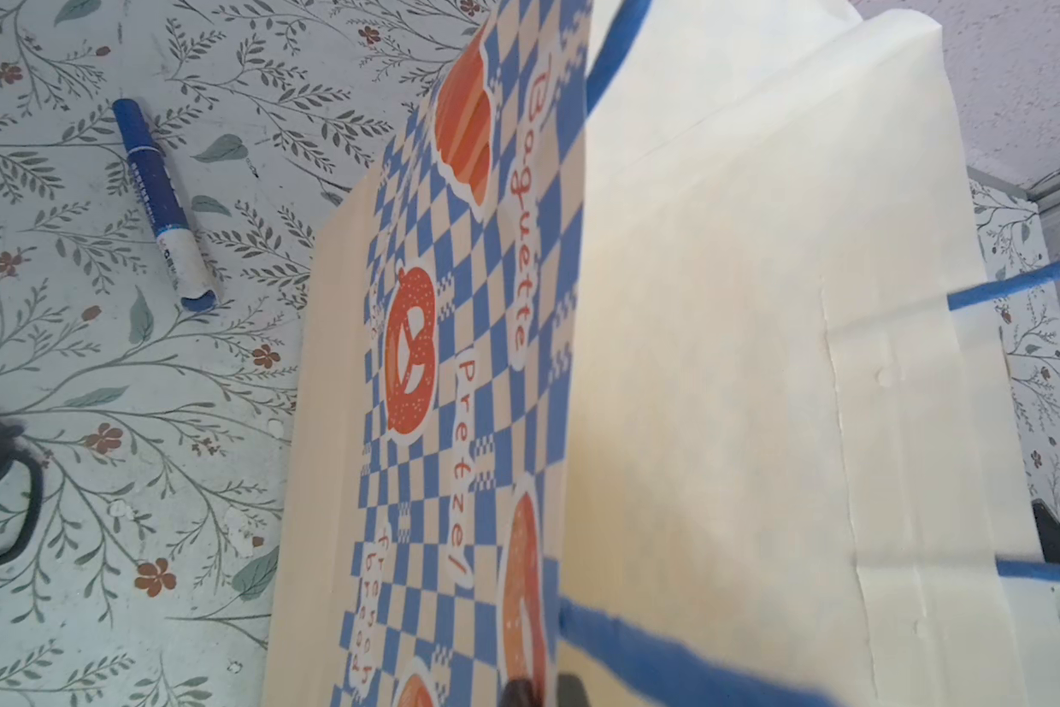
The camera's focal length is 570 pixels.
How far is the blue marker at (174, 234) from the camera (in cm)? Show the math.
True size: about 13.4 cm
Opposite edges: (122, 98), (204, 311)
Size in the image = sqrt((204 - 122)^2 + (311 - 98)^2) = 228 px
Depth = focal length * true size / size in the image = 570 * 13.4 / 228 = 33.5 cm
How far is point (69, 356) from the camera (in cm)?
31.6
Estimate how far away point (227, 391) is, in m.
0.340
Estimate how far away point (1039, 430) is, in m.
0.617
